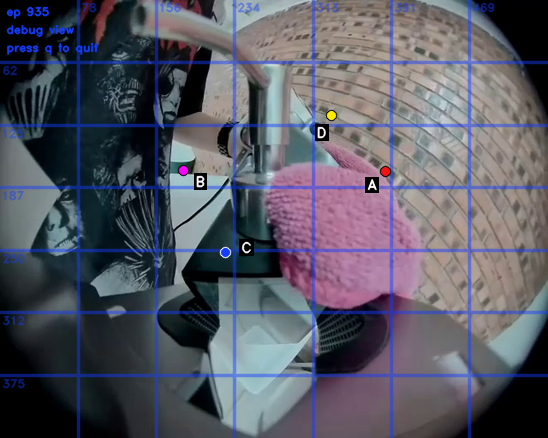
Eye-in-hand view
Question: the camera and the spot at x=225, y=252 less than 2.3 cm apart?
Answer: no

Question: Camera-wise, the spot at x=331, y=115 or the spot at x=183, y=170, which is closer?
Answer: spot at x=331, y=115

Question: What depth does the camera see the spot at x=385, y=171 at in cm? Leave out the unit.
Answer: 35.2

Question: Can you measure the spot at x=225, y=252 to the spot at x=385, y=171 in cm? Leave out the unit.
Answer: 53.8

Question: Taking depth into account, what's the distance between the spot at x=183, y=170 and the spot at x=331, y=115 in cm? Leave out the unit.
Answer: 180.9

